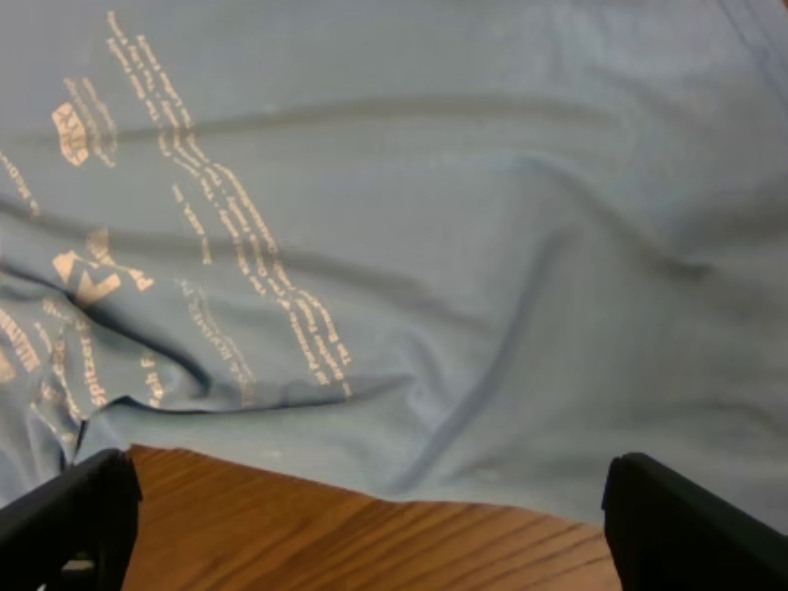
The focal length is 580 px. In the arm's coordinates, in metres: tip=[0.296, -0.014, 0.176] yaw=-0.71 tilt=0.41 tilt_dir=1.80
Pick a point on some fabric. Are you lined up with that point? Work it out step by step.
Fabric: at (397, 223)
Where the gripper would land: (506, 271)
Error right in the image: about -0.053 m
Error up in the image: about 0.020 m
Image right, in the arm's axes = (cos(yaw), sin(yaw)) = (cos(-0.71), sin(-0.71)) = (0.758, -0.652)
Image up, in the arm's axes = (-sin(yaw), cos(yaw)) = (0.652, 0.758)
Move = error right * image right + error up * image up = -0.053 * (0.758, -0.652) + 0.020 * (0.652, 0.758) = (-0.027, 0.050) m
Goal = tip + move = (0.296, -0.014) + (-0.027, 0.050) = (0.269, 0.036) m
Distance to move = sqrt((-0.027)^2 + 0.050^2) = 0.057 m
Lined up (within 0.02 m)? 0.057 >= 0.02, so no
